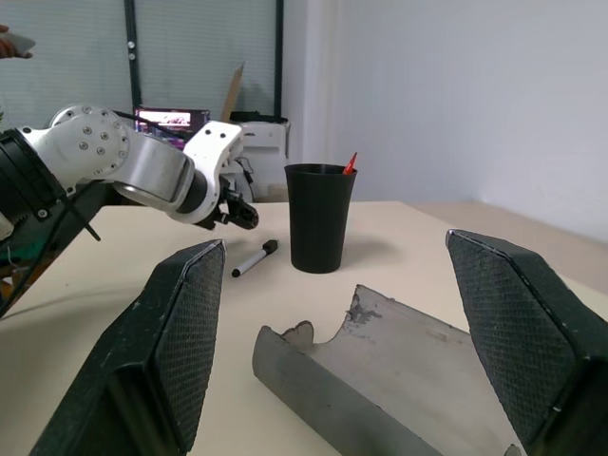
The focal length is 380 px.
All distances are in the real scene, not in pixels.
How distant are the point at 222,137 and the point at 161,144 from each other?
78 mm

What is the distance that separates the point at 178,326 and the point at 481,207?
82.8 centimetres

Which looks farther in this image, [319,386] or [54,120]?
[54,120]

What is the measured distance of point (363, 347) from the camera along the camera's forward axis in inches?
11.30

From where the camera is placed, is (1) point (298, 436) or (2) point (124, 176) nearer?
(1) point (298, 436)

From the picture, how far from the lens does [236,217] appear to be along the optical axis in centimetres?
43.2

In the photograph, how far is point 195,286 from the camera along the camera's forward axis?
77 millimetres

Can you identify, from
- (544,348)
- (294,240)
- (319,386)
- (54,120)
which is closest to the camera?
(544,348)

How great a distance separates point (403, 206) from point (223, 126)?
0.481 m

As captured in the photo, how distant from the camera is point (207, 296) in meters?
0.084

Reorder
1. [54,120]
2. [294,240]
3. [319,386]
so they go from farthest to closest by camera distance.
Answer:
1. [294,240]
2. [54,120]
3. [319,386]

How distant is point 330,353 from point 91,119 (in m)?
0.254

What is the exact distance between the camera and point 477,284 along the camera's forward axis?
8.7 centimetres

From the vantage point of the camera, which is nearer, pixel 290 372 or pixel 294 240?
pixel 290 372

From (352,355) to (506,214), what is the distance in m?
0.603

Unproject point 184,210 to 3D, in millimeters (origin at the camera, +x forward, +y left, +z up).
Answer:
(353, 109, 14)

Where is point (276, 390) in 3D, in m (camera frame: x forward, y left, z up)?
(0.238, 0.015, -0.106)

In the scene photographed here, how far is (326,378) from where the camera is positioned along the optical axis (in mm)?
209

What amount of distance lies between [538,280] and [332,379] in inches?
6.23

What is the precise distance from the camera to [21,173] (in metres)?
0.257

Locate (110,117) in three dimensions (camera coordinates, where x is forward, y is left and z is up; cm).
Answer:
(29.1, 14.8, 8.4)

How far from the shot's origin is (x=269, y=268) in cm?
43.7

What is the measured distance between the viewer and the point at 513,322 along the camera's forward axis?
0.236ft
